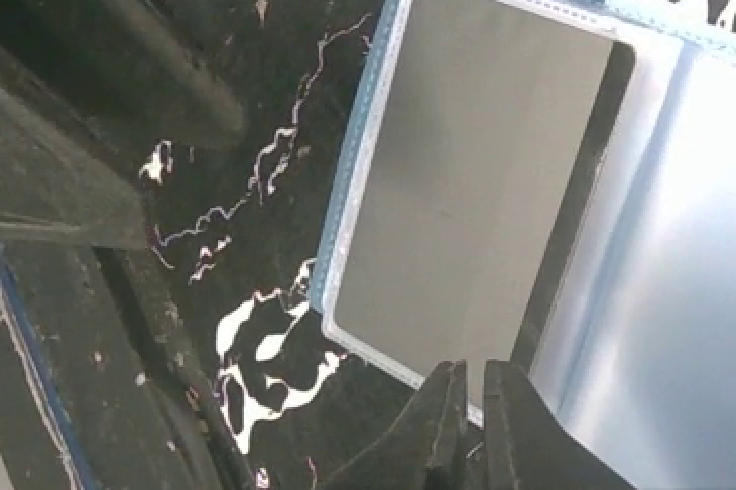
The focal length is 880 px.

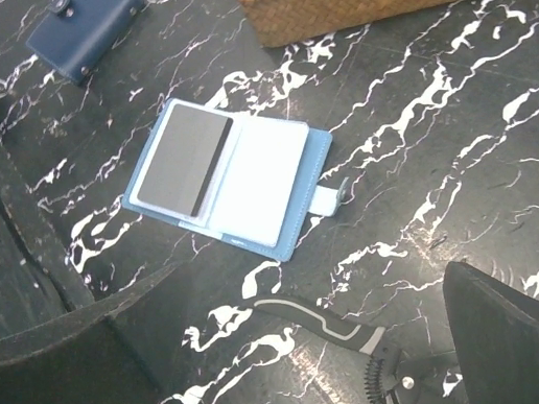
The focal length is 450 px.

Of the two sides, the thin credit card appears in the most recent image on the left.
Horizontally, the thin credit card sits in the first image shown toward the right.
